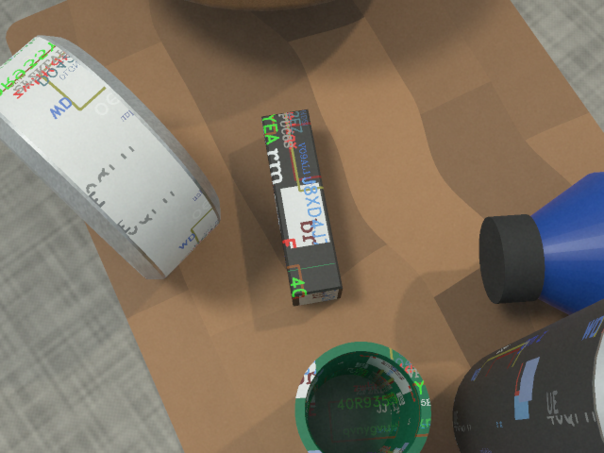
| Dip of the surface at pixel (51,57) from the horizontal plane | 19 deg |
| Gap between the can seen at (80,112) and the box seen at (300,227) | 0.9 inches |
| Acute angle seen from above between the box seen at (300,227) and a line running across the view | 80 deg |
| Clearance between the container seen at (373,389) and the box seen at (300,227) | 1.0 inches |
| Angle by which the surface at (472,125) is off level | 0 deg |
